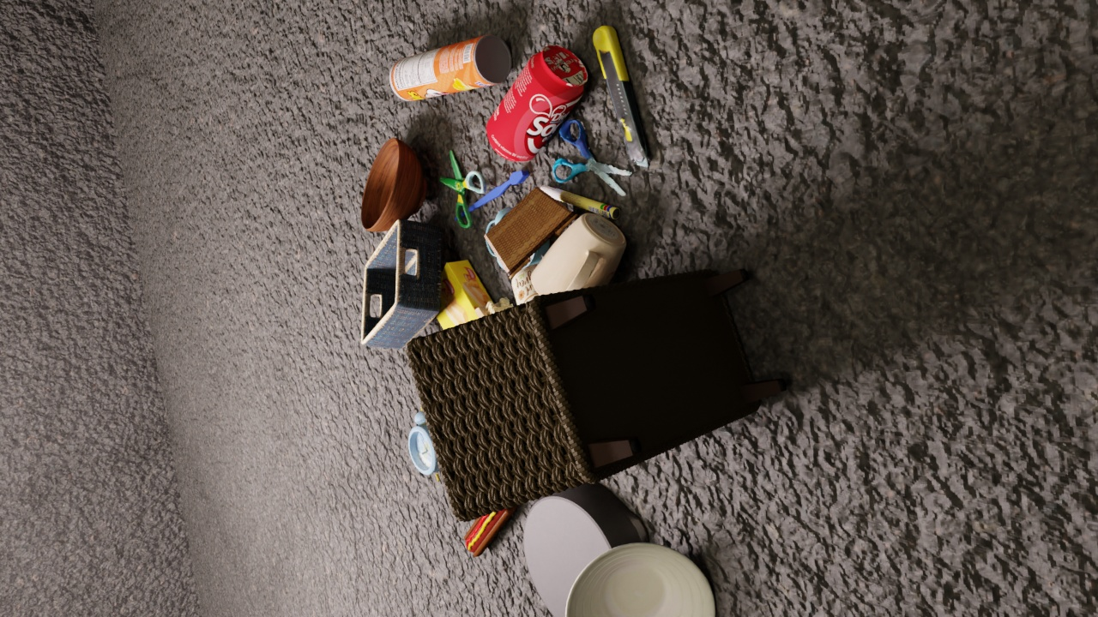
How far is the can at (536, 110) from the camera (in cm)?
96.4
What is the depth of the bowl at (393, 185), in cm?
121.8
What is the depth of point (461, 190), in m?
1.139
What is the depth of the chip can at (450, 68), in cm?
109.6
